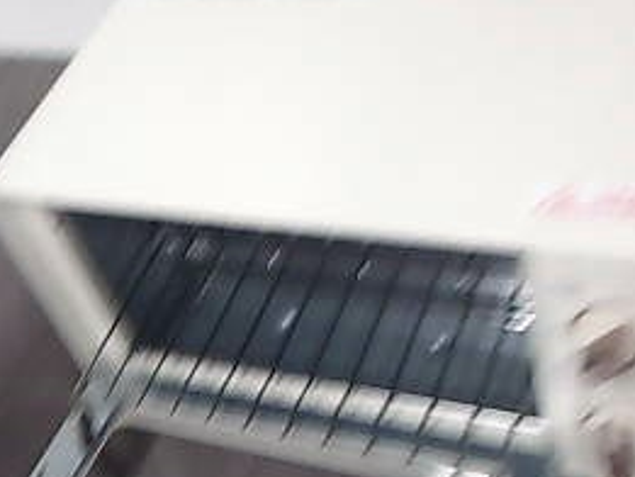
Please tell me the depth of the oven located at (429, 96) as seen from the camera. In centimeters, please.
Approximately 54.2cm.
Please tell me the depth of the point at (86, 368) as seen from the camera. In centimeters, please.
Approximately 67.4cm.
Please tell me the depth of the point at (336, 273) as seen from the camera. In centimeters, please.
Approximately 71.8cm.
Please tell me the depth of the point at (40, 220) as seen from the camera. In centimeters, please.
Approximately 58.3cm.
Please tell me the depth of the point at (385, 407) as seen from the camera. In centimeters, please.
Approximately 60.5cm.
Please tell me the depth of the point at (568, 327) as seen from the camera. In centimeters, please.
Approximately 48.5cm.
